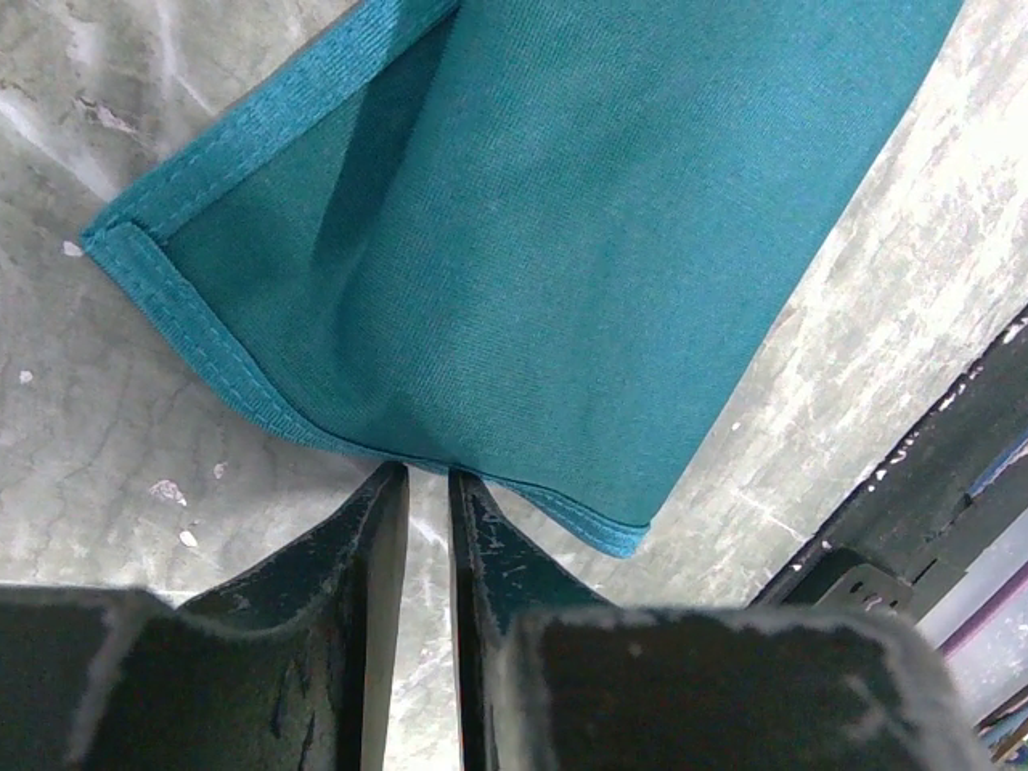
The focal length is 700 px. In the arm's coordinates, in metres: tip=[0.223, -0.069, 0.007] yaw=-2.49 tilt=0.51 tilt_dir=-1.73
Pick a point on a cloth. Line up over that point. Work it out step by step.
Cloth: pixel (471, 248)
Where the gripper would land: (419, 462)
Offset right in the image ~ 0.001 m
Offset up in the image ~ 0.057 m
Image right, in the arm's axes = (cos(yaw), sin(yaw)) = (cos(-2.49), sin(-2.49)) = (-0.795, -0.606)
Image up, in the arm's axes = (-sin(yaw), cos(yaw)) = (0.606, -0.795)
Move = offset right * image right + offset up * image up = 0.001 * (-0.795, -0.606) + 0.057 * (0.606, -0.795) = (0.034, -0.046) m
New position = tip + move = (0.223, -0.069) + (0.034, -0.046) = (0.257, -0.115) m
Distance to move = sqrt(0.034**2 + (-0.046)**2) = 0.057 m
Lined up before moving (within 0.02 m)? 0.057 >= 0.02, so no
